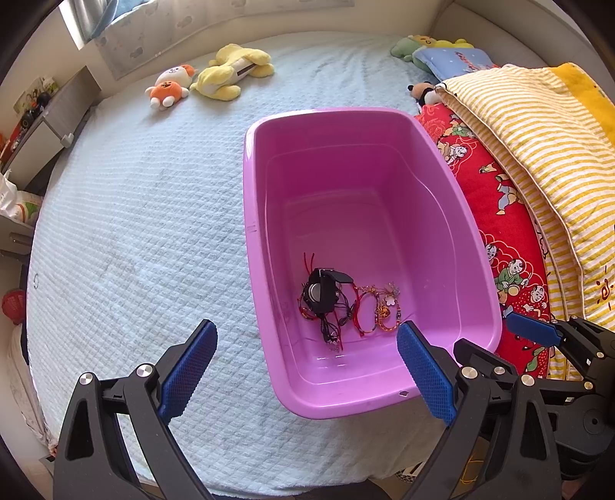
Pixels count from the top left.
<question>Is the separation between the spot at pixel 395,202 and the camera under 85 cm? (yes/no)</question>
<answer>yes</answer>
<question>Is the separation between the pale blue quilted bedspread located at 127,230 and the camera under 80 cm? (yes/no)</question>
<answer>yes</answer>
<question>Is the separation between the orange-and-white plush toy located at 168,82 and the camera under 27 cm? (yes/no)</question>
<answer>no</answer>
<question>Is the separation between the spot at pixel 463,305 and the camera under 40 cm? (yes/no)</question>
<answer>yes</answer>
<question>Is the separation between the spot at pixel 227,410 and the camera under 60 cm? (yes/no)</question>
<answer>yes</answer>
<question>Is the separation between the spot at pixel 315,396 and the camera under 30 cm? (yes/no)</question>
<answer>yes</answer>
